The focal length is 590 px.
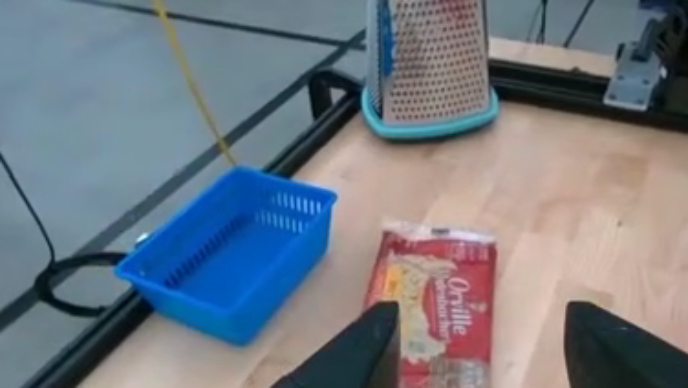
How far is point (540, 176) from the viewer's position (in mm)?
604

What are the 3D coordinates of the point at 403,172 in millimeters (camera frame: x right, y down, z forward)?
(65, -22, 635)

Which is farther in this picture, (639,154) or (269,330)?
(639,154)

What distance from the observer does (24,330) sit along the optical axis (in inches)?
65.33

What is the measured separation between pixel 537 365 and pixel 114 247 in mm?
1701

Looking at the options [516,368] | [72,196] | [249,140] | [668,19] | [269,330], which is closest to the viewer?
[516,368]

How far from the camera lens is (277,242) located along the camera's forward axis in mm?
554

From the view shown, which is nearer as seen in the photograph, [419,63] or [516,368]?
[516,368]

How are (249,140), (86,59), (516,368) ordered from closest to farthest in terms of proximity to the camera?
(516,368) < (249,140) < (86,59)

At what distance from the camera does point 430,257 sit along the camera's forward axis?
1.638 ft

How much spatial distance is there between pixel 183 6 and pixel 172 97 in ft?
3.591

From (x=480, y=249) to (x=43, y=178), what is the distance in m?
2.106

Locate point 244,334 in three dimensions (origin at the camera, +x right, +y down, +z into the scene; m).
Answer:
(-0.074, 0.106, 0.458)

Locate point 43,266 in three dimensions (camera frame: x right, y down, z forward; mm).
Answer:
(-876, 216, 1866)

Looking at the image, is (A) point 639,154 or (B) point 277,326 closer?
(B) point 277,326

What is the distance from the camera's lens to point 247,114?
2.510 m

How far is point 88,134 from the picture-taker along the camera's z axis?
246.7 cm

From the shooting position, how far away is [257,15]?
3.340m

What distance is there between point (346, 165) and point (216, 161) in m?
1.650

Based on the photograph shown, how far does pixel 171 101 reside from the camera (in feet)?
8.671

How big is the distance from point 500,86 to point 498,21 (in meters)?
2.234

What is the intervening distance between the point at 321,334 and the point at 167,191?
68.73 inches

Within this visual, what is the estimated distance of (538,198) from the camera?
1.891 ft
